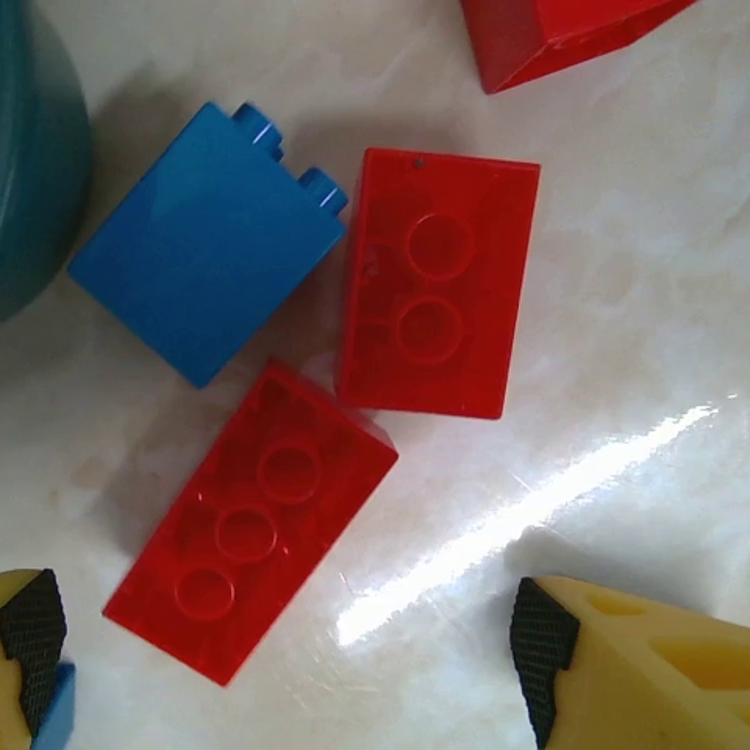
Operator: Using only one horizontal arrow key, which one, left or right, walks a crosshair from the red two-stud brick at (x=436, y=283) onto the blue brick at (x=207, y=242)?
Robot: left
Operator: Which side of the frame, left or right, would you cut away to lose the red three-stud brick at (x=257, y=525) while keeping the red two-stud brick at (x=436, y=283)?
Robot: left
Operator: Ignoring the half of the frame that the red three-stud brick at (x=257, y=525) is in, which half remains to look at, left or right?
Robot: right
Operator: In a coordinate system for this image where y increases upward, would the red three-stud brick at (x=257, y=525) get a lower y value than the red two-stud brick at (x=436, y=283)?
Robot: yes
